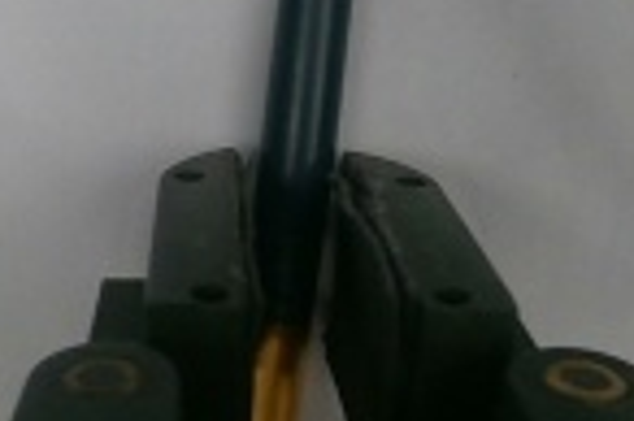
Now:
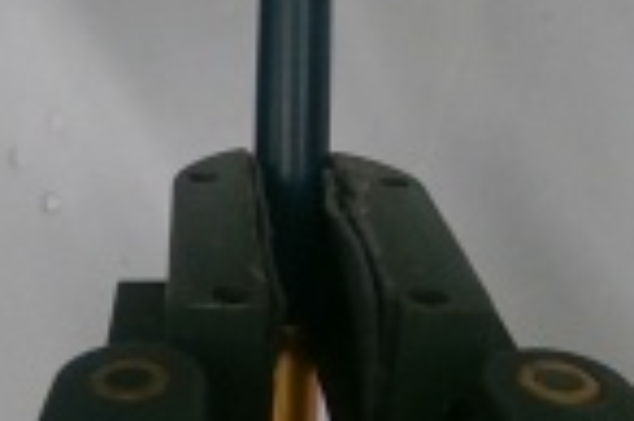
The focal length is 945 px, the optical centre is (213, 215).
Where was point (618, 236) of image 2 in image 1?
[132, 182]
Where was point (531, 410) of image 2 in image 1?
on the gripper
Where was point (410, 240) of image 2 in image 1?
on the gripper
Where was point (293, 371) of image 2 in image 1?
on the gripper
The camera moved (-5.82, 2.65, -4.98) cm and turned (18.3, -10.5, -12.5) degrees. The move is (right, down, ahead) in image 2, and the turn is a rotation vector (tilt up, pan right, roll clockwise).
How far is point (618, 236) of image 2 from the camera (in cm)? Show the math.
Match in image 1: (132, 182)
Lens distortion: small
Without the rotation = (132, 182) rotated by (-18.3, 10.5, 12.5) degrees = (281, 492)
Parallax in x = 281 - 618 = -337 px
Pixels from centre = 281 - 213 = 68 px
Depth = (focal length * move right - pixels from centre * move ahead) / parallax = (945 * (-5.82) - 68 * (-4.98)) / (-337) = (-5499.9 - (-338.64)) / (-337) = -5161.26 / (-337) = 15.3 cm
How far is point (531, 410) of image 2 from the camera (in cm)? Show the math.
Match in image 1: it moves with the camera, so can't triangulate
Depth ~ 6.5 cm
